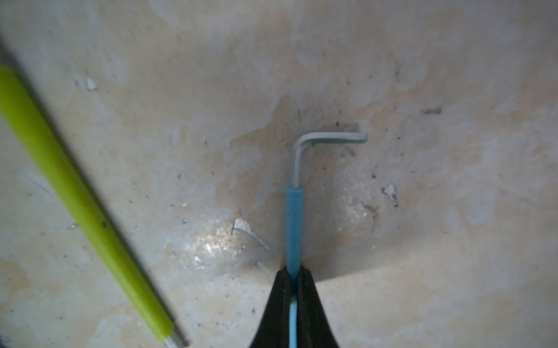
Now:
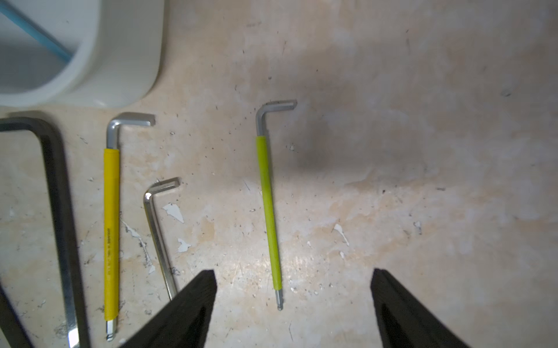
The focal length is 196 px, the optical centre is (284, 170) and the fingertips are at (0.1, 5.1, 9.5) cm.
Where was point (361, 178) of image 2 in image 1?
[260, 123]
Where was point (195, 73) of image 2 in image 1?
out of view
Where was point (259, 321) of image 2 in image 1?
out of view
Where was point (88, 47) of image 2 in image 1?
out of view
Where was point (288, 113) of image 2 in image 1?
out of view
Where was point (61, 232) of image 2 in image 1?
out of view
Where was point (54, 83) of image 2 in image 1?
out of view
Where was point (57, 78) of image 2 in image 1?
out of view
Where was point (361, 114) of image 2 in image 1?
out of view
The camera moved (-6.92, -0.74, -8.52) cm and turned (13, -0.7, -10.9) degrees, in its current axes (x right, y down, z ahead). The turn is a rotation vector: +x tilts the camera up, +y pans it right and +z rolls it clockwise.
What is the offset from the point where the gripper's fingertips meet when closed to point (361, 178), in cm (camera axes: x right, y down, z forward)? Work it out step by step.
In image 1: (260, 123)
Lens distortion: small
Corrected for the turn = (260, 123) rotated by (-13, 0.7, 10.9) degrees = (268, 165)
Parallax in x = 268 - 361 = -93 px
Pixels from centre = 268 - 284 = -16 px
Depth = (focal length * move right - pixels from centre * move ahead) / parallax = (196 * (-6.92) - (-16) * (-8.52)) / (-93) = (-1356.32 - 136.32) / (-93) = -1492.64 / (-93) = 16.0 cm
Right of the camera = (x - centre x) * depth / focal length = (361 - 284) * 16.0 / 196 = 6.3 cm
Down from the camera = (y - centre y) * depth / focal length = (178 - 170) * 16.0 / 196 = 0.7 cm
Offset = (right, down, depth) - fingertips = (6.3, 0.7, 16.0) - (0.1, 5.1, 9.5) = (6.2, -4.4, 6.5) cm
If I closed now, would that point be between the fingertips? no
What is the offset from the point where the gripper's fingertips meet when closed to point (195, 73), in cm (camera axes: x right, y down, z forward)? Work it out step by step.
In image 1: out of view, so can't triangulate
Depth ≈ 15.9 cm
Right of the camera ≈ -7.3 cm
Down from the camera ≈ -7.4 cm
Offset = (right, down, depth) - fingertips = (-7.3, -7.4, 15.9) - (0.1, 5.1, 9.5) = (-7.4, -12.5, 6.4) cm
If I closed now, would that point be between the fingertips? no
